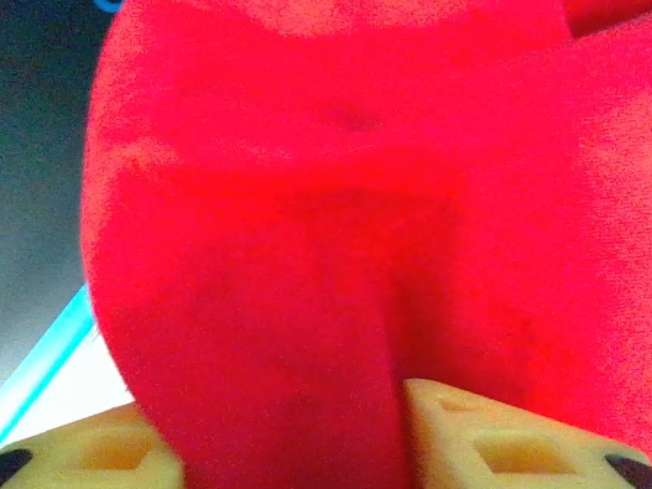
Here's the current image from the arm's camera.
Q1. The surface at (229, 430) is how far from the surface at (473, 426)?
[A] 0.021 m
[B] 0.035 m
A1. B

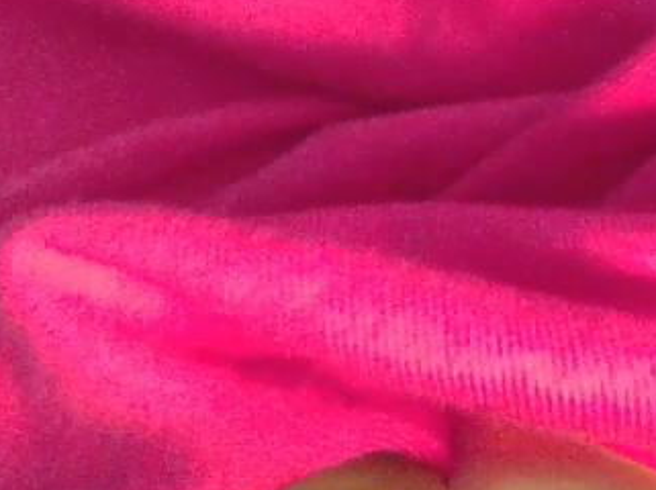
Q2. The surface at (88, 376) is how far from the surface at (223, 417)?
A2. 0.011 m

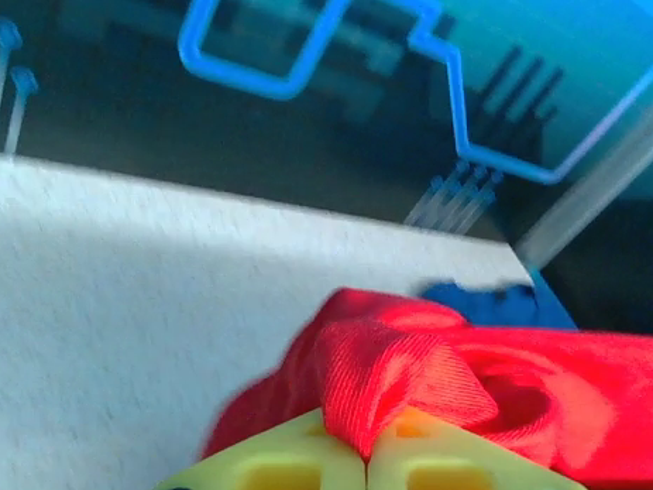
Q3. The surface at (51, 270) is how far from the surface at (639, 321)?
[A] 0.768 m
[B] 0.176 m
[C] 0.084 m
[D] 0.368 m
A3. A

